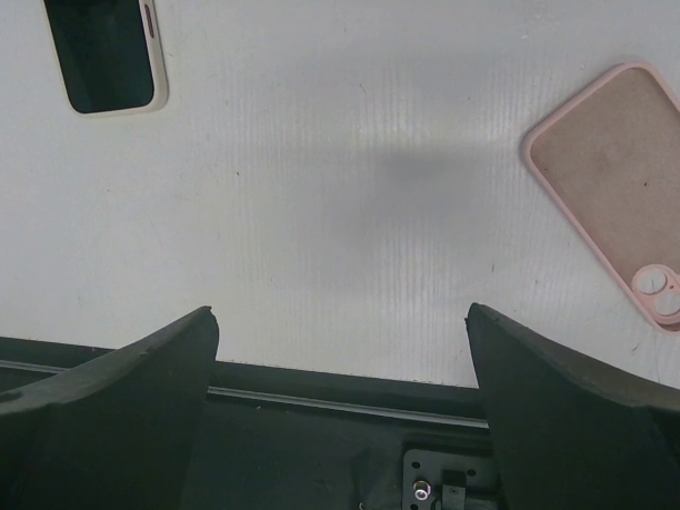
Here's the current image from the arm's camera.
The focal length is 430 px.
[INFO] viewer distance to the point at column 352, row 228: 288 mm
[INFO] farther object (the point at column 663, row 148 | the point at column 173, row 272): the point at column 173, row 272
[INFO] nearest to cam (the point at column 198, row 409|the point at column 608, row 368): the point at column 608, row 368
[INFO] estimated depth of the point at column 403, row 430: 320 mm
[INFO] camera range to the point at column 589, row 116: 236 mm
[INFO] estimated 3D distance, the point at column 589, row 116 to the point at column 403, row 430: 241 mm
